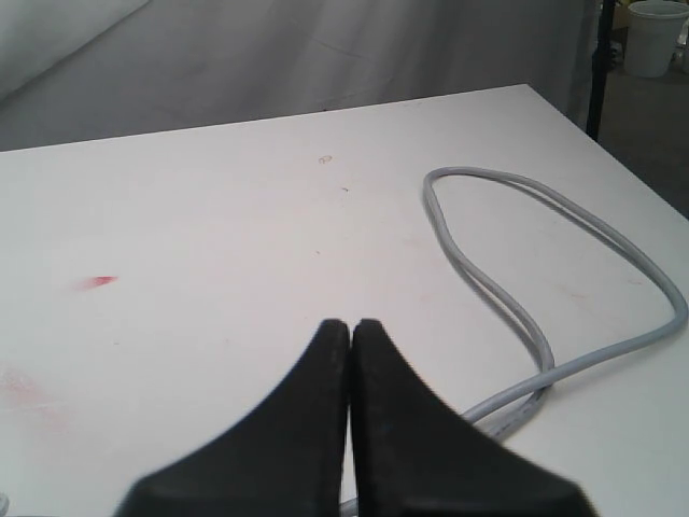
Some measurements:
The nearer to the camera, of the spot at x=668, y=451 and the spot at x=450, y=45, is the spot at x=668, y=451.
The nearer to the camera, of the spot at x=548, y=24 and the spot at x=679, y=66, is the spot at x=548, y=24.
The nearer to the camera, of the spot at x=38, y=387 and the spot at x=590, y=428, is the spot at x=590, y=428.
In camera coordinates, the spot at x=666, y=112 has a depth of 2229 mm.
